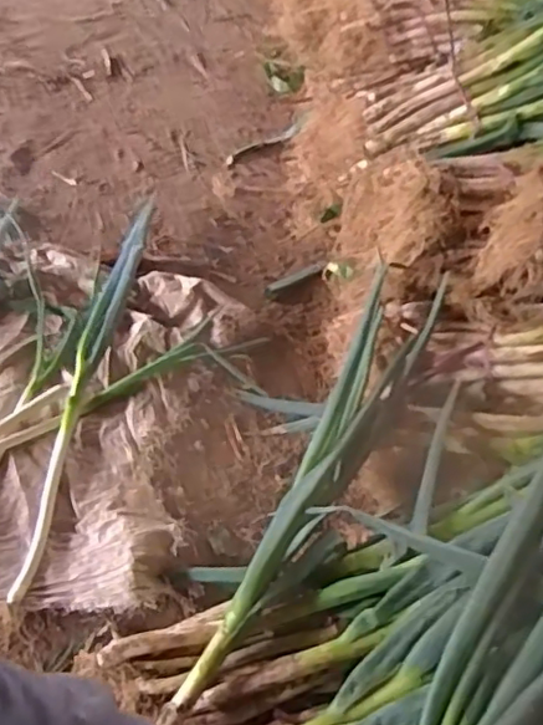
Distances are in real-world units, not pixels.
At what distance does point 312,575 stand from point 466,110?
1073mm

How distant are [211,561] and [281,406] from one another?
13.11 inches

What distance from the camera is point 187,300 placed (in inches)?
54.24

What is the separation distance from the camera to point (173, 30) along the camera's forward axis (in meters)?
2.329

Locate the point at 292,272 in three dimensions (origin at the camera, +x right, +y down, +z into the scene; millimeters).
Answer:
(39, -187, 1579)

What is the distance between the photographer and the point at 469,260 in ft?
4.419

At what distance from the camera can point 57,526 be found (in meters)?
1.019

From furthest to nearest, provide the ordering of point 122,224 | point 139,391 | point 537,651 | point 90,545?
point 122,224 > point 139,391 > point 90,545 > point 537,651

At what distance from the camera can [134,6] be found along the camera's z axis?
2.467 meters

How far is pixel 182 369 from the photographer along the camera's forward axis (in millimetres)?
1269

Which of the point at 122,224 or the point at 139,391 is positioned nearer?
the point at 139,391

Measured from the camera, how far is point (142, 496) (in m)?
1.065

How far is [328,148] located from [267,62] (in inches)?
28.27

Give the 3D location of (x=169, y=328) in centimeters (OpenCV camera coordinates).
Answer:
(-19.0, -5.9, 130.3)

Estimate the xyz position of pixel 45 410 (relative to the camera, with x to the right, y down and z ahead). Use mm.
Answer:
(-383, 82, 1159)

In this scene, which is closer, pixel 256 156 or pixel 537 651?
pixel 537 651

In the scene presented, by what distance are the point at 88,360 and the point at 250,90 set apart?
3.928 feet

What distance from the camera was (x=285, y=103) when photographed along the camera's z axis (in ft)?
6.984

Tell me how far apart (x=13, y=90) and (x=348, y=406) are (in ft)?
4.812

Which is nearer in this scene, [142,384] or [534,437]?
[534,437]

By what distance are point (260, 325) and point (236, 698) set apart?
2.460ft

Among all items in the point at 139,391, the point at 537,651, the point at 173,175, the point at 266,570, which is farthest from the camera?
the point at 173,175

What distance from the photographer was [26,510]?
3.397 ft
